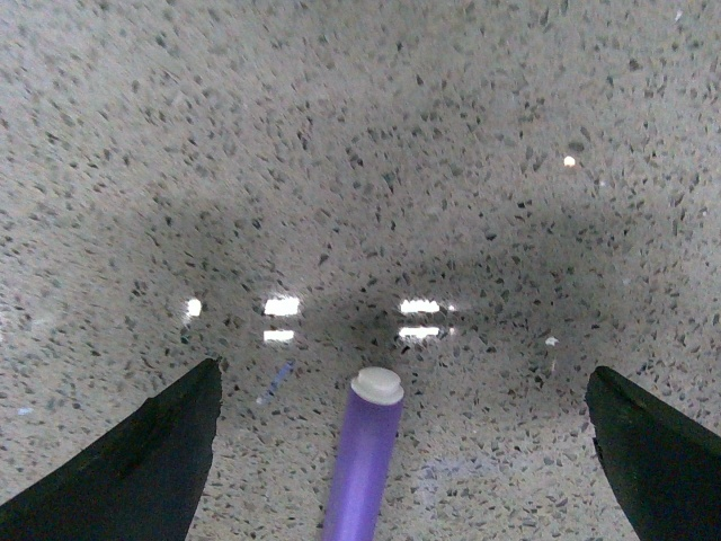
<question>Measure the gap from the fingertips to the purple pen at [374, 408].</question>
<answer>About 2.1 cm straight-line.</answer>
